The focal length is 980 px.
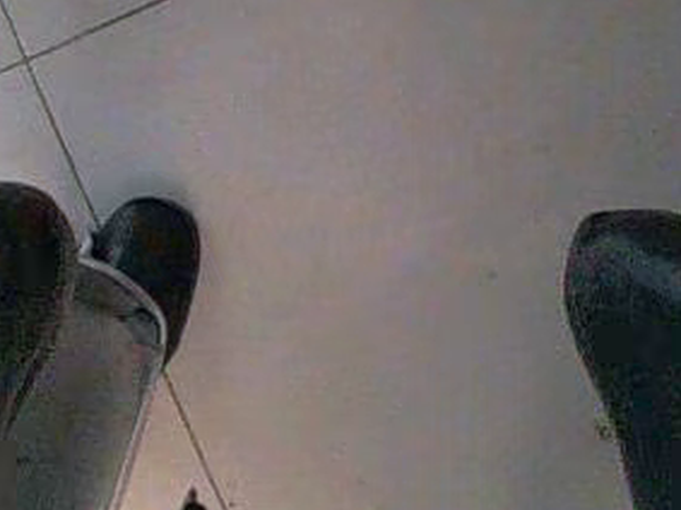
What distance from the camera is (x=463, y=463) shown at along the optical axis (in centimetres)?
66.9

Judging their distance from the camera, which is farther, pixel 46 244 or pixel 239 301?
pixel 239 301

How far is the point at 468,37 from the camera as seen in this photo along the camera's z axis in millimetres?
622

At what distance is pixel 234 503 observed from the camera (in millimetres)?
663

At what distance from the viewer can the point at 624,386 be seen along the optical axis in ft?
0.307

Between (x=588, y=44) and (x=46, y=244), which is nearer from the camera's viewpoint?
(x=46, y=244)

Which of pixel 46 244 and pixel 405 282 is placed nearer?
pixel 46 244

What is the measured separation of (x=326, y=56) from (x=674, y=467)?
1.806 feet

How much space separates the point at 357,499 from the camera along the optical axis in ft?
2.191

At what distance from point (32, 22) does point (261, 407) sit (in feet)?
0.950

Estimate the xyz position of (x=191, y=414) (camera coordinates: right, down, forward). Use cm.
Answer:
(-9.9, 10.4, 64.8)

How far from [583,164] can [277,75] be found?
20.4cm

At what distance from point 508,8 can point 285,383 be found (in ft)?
0.925

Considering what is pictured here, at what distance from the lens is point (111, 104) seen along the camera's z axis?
602mm

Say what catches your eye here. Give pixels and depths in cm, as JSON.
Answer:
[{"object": "tiled floor", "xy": [441, 25], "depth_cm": 62.0}]

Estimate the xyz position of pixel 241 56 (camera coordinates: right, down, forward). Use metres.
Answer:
(-0.063, -0.126, 0.608)

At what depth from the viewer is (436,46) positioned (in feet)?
2.038

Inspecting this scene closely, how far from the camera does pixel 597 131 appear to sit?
2.094 feet
